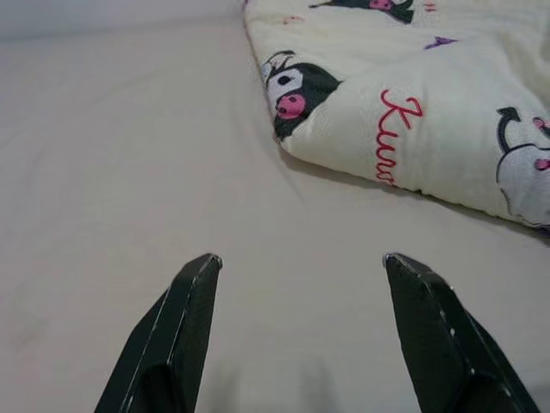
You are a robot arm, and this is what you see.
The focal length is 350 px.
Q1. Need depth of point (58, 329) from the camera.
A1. About 325 mm from the camera.

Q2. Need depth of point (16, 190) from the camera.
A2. About 451 mm from the camera.

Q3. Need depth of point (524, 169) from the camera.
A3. About 317 mm from the camera.

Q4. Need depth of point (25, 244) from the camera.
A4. About 391 mm from the camera.

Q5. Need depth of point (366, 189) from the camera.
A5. About 403 mm from the camera.

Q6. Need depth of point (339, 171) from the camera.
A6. About 425 mm from the camera.

